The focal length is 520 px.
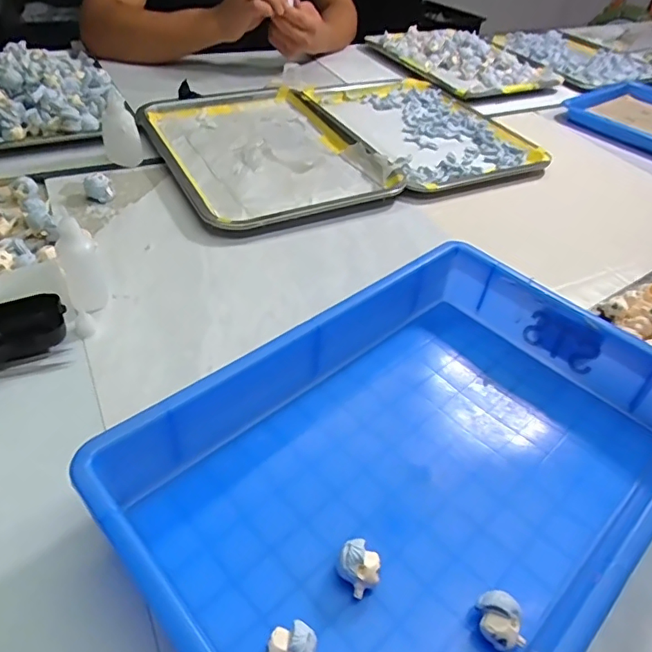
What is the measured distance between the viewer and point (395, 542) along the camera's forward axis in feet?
1.061

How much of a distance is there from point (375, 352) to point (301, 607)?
0.211 m

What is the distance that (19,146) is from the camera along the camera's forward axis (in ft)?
2.147

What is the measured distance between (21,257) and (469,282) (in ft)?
1.396

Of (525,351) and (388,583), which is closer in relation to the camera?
(388,583)

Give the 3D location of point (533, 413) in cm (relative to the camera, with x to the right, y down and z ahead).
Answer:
(16.5, 7.0, 40.9)

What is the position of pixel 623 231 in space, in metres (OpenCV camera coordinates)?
(0.424, -0.135, 0.733)

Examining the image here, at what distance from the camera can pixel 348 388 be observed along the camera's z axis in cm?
41.5

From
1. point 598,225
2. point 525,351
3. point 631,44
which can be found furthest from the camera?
point 631,44

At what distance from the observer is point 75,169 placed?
0.644m

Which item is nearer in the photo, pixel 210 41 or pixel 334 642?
pixel 334 642

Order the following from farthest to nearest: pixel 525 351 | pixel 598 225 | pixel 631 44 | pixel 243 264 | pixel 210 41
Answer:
pixel 631 44 > pixel 210 41 > pixel 598 225 > pixel 243 264 > pixel 525 351

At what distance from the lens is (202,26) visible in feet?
2.859

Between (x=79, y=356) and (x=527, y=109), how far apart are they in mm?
848

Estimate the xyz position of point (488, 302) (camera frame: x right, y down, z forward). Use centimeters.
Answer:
(14.9, -2.2, 47.1)

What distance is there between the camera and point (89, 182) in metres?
0.575

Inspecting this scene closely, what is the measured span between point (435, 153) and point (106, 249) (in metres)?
0.472

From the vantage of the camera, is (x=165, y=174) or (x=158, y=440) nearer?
(x=158, y=440)

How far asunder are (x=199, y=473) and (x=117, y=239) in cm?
30.1

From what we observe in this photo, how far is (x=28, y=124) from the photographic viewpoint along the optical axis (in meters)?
0.658

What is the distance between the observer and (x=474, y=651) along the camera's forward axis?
285 millimetres

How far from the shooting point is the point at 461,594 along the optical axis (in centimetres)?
30.5

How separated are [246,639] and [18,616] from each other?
13.0 cm
